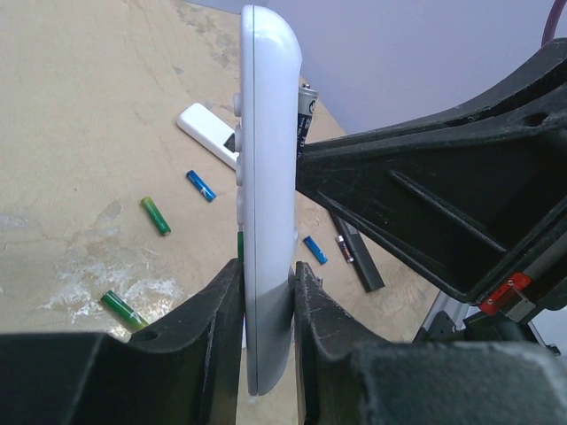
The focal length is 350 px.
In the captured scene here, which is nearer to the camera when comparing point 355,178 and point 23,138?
point 355,178

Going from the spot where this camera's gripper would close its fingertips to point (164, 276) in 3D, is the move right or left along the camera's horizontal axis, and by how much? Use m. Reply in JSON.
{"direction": "left", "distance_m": 0.109}

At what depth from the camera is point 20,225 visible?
273 mm

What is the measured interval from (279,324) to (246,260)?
28mm

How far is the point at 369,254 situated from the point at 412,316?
0.115m

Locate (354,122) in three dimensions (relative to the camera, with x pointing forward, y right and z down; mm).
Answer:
(772, 147, -207)

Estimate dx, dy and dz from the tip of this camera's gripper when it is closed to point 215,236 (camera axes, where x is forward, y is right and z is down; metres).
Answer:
(0.238, -0.074, 0.000)

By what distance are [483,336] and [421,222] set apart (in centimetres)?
38.0

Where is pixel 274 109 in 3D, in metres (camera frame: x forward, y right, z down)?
(0.100, -0.004, -0.031)

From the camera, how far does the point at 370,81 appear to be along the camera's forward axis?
0.727m

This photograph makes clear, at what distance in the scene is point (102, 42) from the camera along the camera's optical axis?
0.441 metres

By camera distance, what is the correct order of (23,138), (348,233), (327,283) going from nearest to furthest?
(23,138)
(327,283)
(348,233)

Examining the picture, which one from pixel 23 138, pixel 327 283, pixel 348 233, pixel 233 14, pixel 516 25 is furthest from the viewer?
pixel 233 14

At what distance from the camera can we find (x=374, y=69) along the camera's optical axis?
717 millimetres

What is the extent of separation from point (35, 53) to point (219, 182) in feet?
0.784

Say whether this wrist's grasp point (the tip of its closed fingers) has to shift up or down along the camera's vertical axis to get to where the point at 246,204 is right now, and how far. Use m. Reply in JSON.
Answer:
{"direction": "up", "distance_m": 0.028}

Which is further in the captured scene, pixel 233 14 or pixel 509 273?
pixel 233 14

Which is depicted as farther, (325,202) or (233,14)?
(233,14)

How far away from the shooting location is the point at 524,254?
11.5cm

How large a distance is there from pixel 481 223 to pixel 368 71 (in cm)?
68.2

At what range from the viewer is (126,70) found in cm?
44.1

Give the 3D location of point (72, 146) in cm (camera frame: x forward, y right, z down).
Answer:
(33.8, -21.4, -6.8)

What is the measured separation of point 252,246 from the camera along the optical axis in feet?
0.374

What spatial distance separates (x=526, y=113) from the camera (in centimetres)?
11.3

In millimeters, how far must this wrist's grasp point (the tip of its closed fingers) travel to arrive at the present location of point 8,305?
216

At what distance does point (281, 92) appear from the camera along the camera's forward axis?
9.9cm

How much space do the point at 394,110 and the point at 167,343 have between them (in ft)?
2.396
